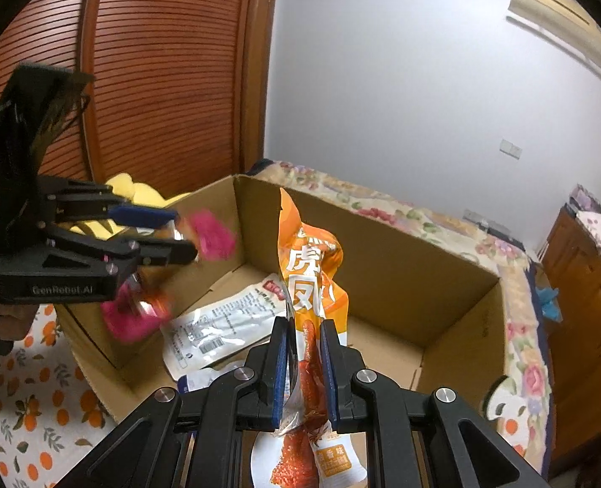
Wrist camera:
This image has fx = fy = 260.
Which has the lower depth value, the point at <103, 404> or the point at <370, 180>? The point at <103, 404>
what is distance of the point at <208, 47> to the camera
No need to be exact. 0.8 m
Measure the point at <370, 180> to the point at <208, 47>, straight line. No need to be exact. 1.5 m
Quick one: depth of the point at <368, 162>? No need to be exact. 1.9 m
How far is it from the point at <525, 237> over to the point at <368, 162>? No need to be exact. 1.4 m
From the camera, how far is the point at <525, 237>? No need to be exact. 1.5 m
